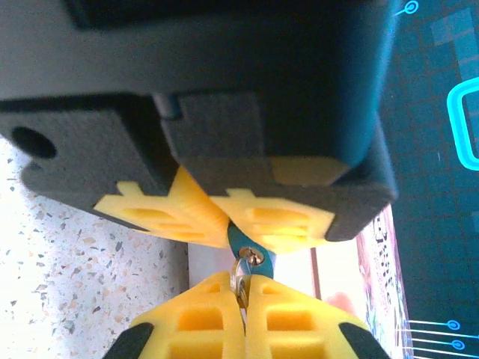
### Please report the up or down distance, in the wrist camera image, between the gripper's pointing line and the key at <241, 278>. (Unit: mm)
up by 11 millimetres

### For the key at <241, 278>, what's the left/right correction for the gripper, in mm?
left by 1 millimetre

